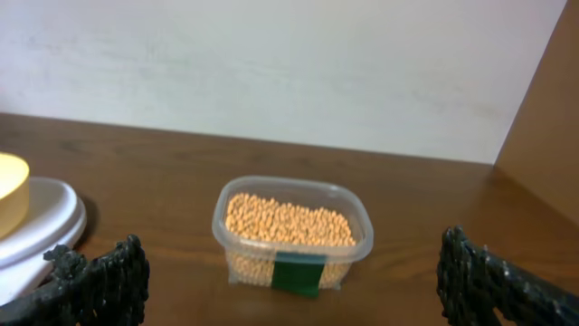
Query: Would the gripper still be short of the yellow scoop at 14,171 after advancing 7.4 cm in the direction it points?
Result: yes
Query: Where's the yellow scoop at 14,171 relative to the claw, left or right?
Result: left
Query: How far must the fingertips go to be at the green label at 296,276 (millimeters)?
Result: 199
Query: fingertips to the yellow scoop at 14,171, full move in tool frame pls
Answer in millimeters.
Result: 266 left, then 56 down, then 180 forward
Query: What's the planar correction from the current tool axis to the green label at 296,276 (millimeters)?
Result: 8 right, then 144 down
